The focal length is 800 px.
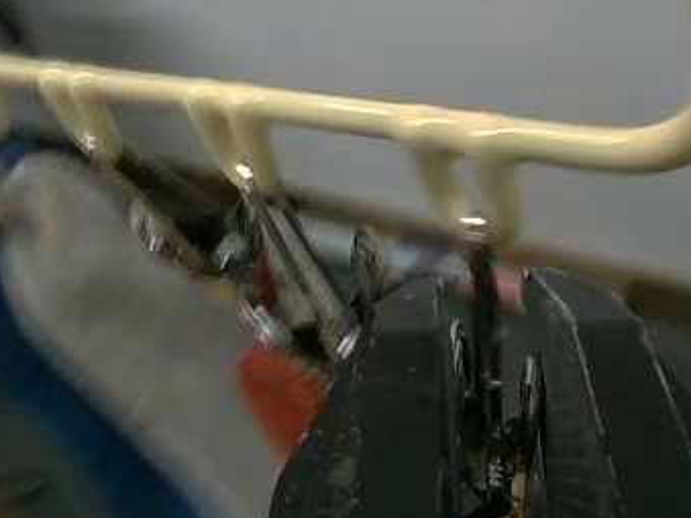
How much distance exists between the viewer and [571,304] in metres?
0.084

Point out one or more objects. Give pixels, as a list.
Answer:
- metal clip (484, 292)

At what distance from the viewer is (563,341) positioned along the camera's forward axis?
81mm

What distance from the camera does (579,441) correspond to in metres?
0.071

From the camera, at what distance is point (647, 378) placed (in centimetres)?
7.1

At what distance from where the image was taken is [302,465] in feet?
0.227

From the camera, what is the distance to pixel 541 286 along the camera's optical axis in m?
0.089

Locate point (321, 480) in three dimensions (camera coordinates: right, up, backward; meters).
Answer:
(-0.002, -0.018, -0.066)

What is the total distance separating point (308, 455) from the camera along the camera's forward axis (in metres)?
0.070

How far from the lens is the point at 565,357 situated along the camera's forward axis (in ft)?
0.260
